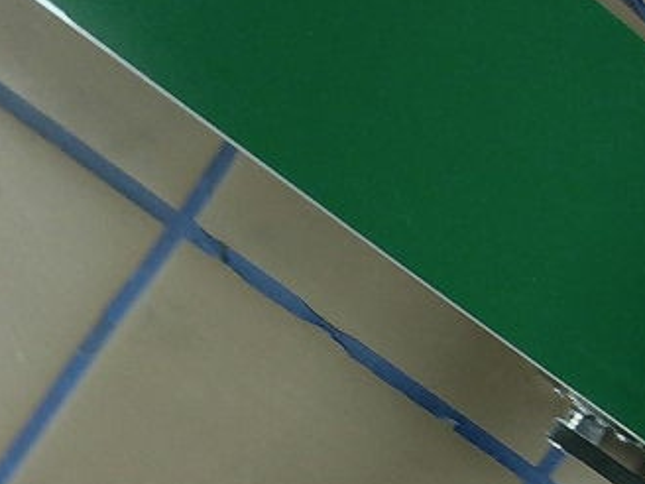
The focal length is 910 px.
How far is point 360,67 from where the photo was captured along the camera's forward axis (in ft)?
1.36

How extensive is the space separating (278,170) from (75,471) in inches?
8.03

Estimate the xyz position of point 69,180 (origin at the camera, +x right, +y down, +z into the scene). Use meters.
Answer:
(-0.128, -0.031, 0.484)

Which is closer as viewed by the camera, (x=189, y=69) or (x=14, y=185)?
(x=189, y=69)

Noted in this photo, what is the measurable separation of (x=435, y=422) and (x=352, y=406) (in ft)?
0.15

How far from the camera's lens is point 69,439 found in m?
0.49

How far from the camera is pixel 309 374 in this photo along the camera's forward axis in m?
0.49

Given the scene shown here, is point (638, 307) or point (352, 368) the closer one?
point (638, 307)

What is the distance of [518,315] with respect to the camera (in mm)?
417

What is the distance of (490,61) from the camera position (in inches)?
16.42

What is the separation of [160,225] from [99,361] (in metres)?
0.08

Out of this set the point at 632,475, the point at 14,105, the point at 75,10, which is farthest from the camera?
the point at 14,105

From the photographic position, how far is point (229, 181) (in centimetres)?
48.6

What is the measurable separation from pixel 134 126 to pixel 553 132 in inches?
8.34

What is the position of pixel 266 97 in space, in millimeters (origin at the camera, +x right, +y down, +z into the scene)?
(-24, -63, 412)

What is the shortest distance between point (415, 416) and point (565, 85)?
0.19 meters

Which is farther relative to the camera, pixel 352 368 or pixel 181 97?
pixel 352 368

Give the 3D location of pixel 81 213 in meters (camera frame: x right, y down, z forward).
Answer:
(-0.123, -0.014, 0.484)

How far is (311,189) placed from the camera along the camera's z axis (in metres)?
0.41

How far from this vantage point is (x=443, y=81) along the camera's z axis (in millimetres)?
416

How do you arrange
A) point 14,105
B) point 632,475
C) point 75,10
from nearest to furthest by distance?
1. point 75,10
2. point 632,475
3. point 14,105

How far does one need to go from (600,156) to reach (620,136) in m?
0.01

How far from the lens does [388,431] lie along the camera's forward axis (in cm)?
49.1
